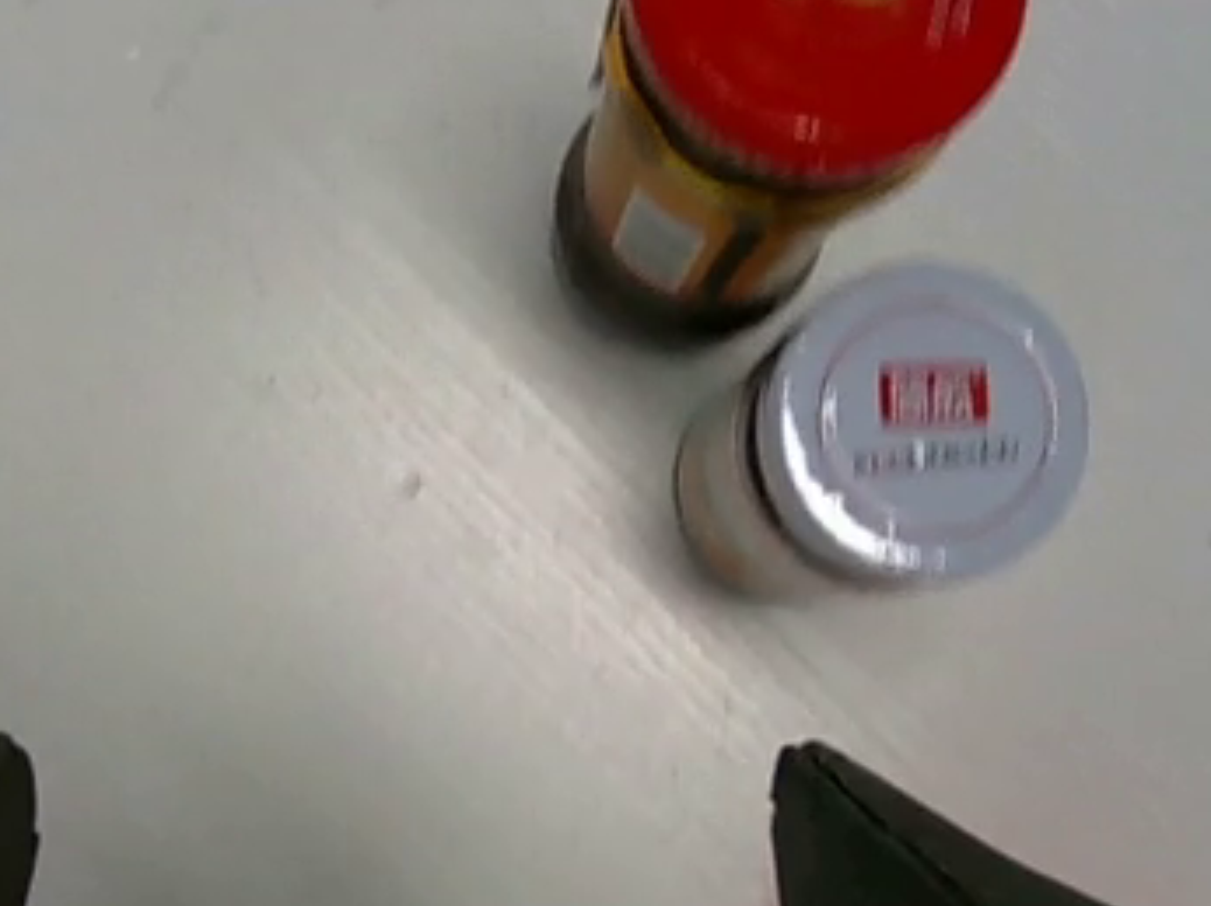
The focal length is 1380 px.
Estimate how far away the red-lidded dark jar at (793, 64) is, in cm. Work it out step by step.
Physical size ≈ 6.2 cm
Endpoints: (607, 25), (980, 104)
Size in pixels = sqrt((980 - 607)^2 + (104 - 25)^2) = 381 px
Depth = focal length * physical size / size in pixels = 1380 * 6.2 / 381 = 22.5 cm
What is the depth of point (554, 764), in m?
0.345
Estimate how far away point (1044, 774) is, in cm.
34.9
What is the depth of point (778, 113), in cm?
21.8
